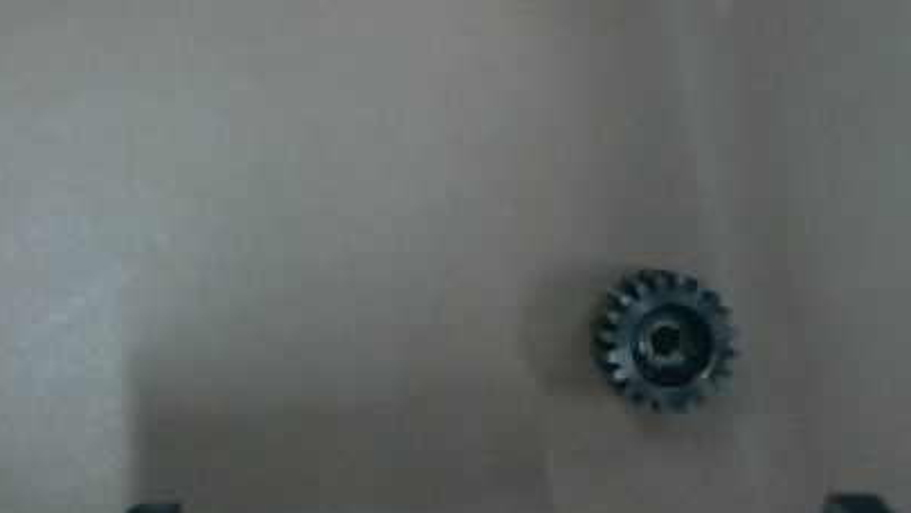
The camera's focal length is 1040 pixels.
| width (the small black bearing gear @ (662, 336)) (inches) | 0.9 |
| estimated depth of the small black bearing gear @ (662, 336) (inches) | 6.8 |
